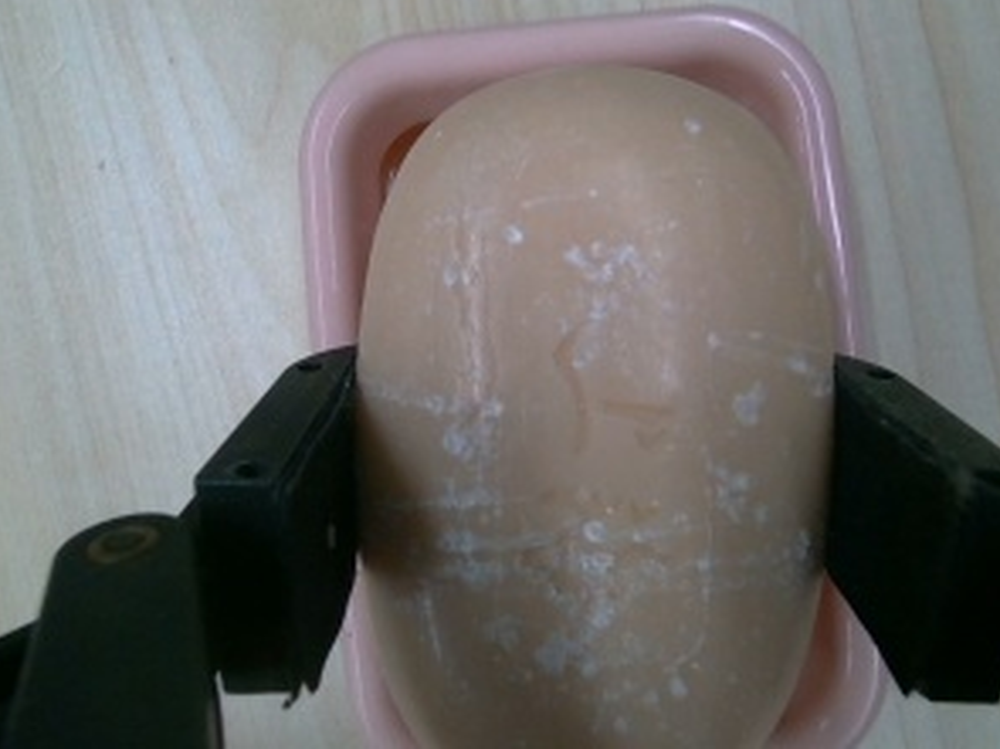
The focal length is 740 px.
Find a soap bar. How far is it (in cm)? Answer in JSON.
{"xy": [598, 313], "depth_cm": 6.7}
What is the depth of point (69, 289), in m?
0.15
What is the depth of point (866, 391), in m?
0.08
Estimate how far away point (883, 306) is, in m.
0.14
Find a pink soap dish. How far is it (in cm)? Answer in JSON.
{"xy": [720, 45], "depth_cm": 11.1}
